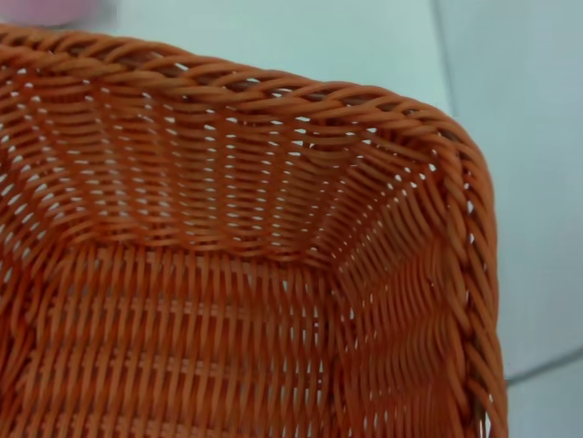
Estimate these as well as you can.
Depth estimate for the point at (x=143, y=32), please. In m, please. about 0.358m
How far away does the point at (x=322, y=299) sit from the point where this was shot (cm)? about 31.9cm
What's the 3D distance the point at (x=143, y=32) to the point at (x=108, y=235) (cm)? about 13.9cm
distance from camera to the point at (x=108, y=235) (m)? about 0.306m
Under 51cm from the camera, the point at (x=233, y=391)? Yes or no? yes
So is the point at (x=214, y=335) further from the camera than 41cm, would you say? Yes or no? no
